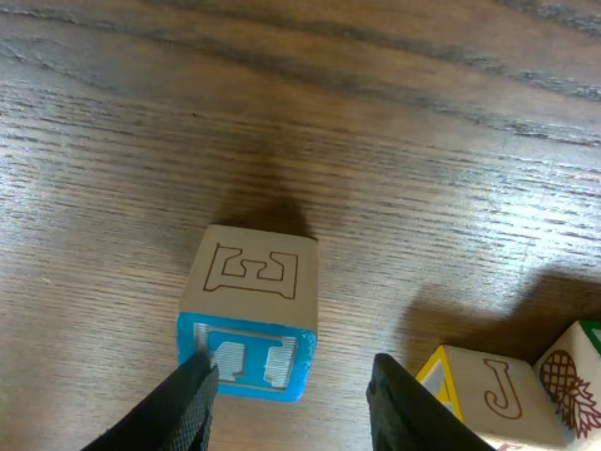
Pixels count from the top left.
(1) Find the distance between the spot at pixel x=502, y=416 and the camera.
A. 11.5 cm
B. 5.7 cm
Solution: A.
(2) What's the camera depth reading for the spot at pixel x=6, y=44?
A. 8.1 cm
B. 4.2 cm
Solution: A.
(3) The spot at pixel x=70, y=274 — depth?
A. 12.2 cm
B. 17.6 cm
Solution: A.
(4) Estimate depth: the spot at pixel x=456, y=382.
A. 12.1 cm
B. 25.1 cm
Solution: A.
(5) What depth does the camera see the spot at pixel x=447, y=301 at?
A. 6.1 cm
B. 12.1 cm
Solution: B.
